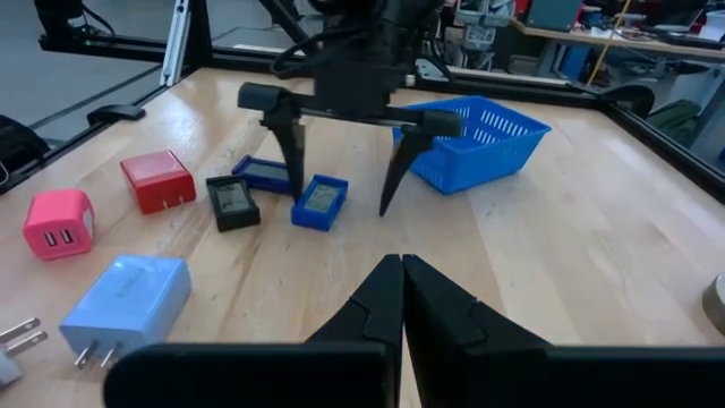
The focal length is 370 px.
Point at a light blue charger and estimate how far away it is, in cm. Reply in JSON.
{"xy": [125, 297], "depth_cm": 20.3}
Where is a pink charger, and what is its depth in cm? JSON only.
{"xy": [59, 222], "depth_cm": 24.6}
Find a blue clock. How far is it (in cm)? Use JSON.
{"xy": [321, 203], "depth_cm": 32.3}
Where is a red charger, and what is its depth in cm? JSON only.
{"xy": [159, 179], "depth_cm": 30.5}
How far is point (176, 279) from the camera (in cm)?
22.5
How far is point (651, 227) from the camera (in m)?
0.362
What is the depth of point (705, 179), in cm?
44.0
